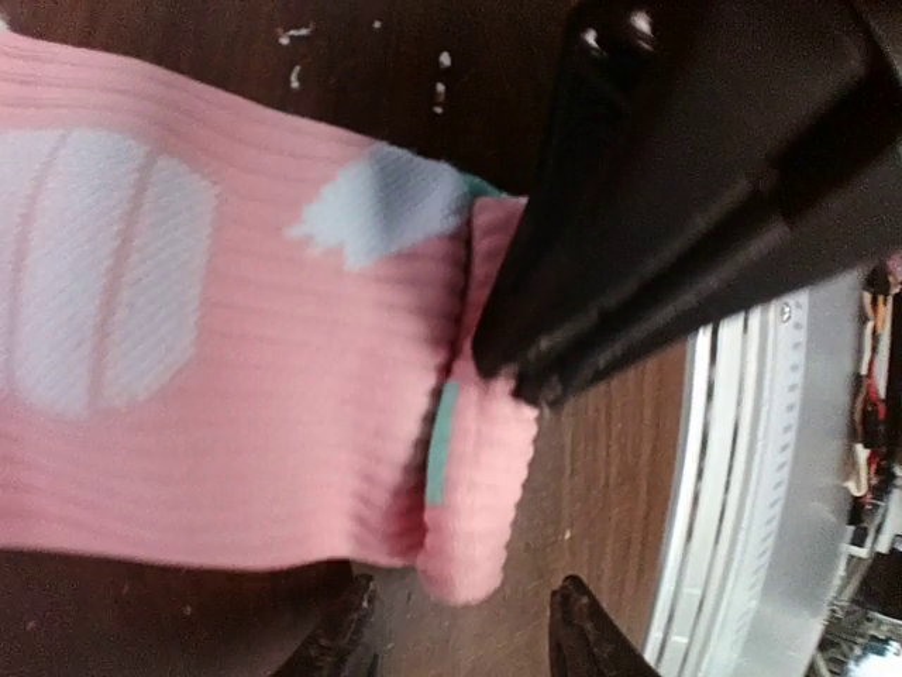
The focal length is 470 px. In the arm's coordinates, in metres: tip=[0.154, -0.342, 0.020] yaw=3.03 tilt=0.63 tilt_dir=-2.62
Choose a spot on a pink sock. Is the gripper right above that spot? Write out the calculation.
Pink sock: pixel (245, 285)
Where the gripper would land: (444, 575)
Offset right in the image ≈ -0.040 m
Offset up in the image ≈ 0.065 m
Image right, in the arm's axes = (cos(yaw), sin(yaw)) = (cos(3.03), sin(3.03)) = (-0.994, 0.111)
Image up, in the arm's axes = (-sin(yaw), cos(yaw)) = (-0.111, -0.994)
Move = offset right × image right + offset up × image up = -0.040 × (-0.994, 0.111) + 0.065 × (-0.111, -0.994) = (0.033, -0.069) m
Goal = tip + move = (0.154, -0.342) + (0.033, -0.069) = (0.187, -0.411) m
Length of the move = √(0.033² + (-0.069)²) = 0.076 m
Lined up (within 0.02 m)? 0.076 ≥ 0.02, so no
